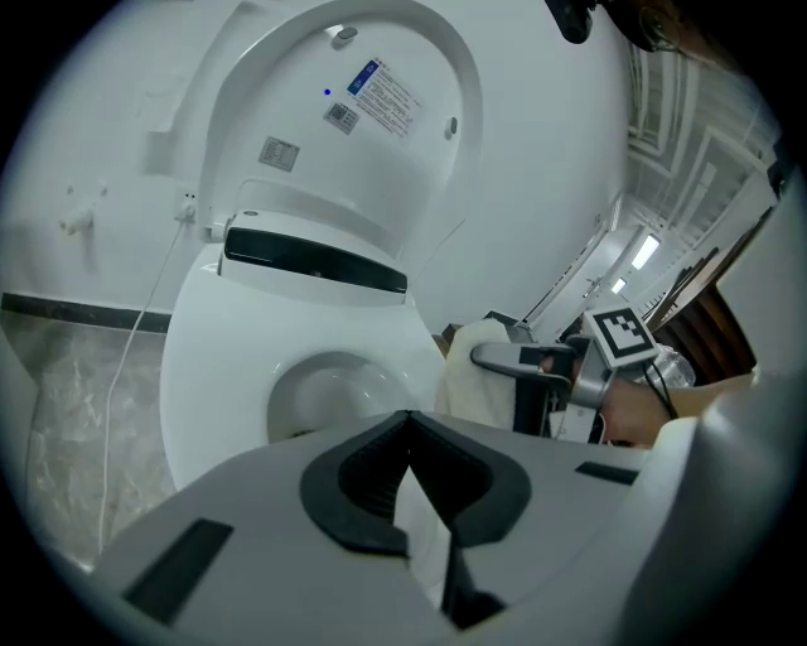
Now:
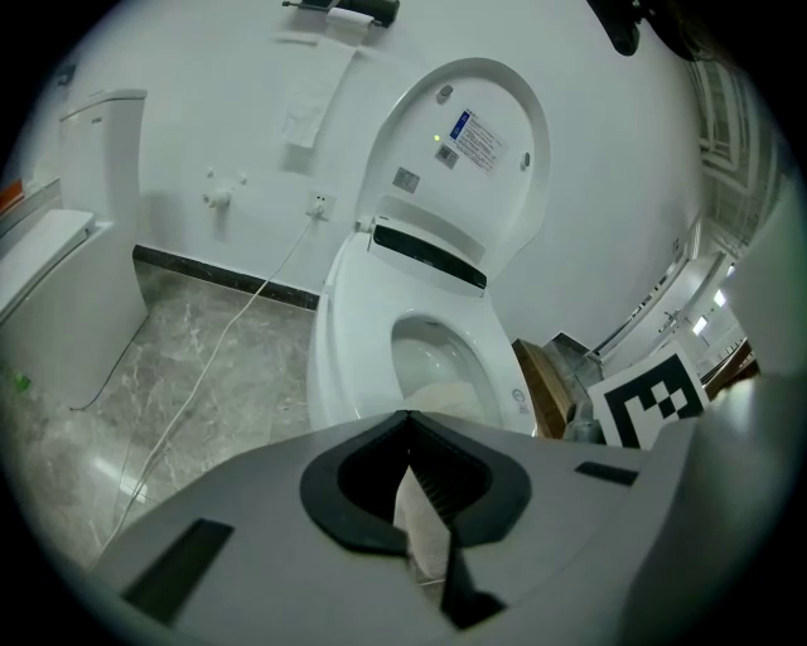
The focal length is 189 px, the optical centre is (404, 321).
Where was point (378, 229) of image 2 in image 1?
[234, 235]
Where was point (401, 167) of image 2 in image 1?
[271, 135]
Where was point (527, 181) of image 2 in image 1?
[453, 152]
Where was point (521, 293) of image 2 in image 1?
[447, 278]
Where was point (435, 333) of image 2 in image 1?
[349, 360]
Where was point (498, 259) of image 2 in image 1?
[420, 251]
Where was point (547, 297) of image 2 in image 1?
[474, 279]
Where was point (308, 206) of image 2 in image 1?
[175, 208]
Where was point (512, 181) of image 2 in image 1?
[434, 151]
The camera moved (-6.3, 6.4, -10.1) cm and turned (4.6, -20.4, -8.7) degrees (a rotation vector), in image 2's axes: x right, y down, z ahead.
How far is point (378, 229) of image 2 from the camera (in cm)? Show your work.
In image 1: (234, 235)
Lens distortion: too large to triangulate
Estimated depth ≈ 33.1 cm
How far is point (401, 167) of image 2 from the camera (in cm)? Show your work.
In image 1: (271, 135)
Lens distortion: too large to triangulate
Estimated depth ≈ 32.2 cm
